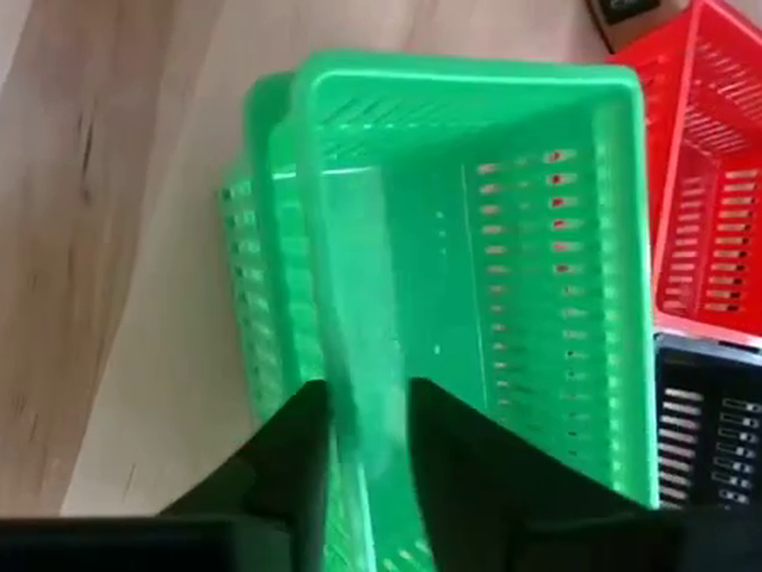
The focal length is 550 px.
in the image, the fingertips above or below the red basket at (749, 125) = below
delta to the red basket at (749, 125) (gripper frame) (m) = 0.189 right, 0.046 up and 0.170 forward
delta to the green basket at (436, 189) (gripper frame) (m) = 0.027 right, 0.029 up and 0.081 forward
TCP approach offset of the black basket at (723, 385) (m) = 0.136
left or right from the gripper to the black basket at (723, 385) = right
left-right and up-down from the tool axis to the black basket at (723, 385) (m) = 0.184 right and 0.072 down
